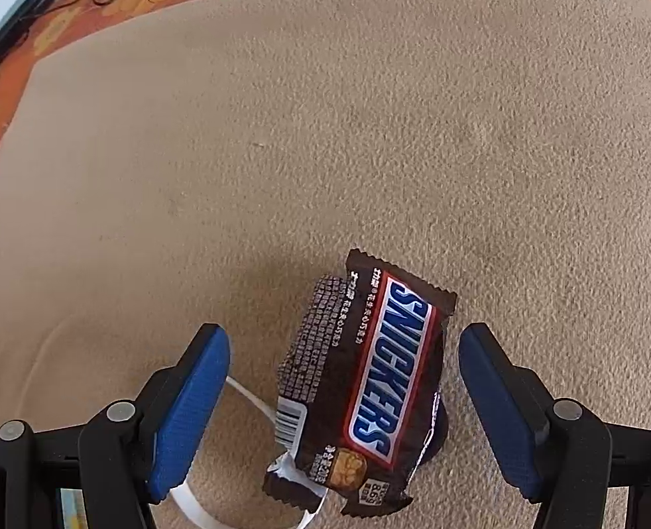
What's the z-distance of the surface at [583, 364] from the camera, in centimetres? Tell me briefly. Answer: About 12.1cm from the camera.
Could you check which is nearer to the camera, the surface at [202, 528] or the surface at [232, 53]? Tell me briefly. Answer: the surface at [202, 528]
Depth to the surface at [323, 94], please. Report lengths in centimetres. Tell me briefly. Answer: About 17.8cm from the camera.
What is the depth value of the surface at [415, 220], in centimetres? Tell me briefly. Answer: 15.1cm or so.
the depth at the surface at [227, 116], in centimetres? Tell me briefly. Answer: Depth: 18.6cm.
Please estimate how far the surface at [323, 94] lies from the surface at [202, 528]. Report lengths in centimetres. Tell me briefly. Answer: Best guess: 19.0cm.
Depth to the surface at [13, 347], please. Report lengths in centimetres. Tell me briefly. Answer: Somewhere near 17.9cm.
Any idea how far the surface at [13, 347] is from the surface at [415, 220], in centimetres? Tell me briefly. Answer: Just about 22.4cm.
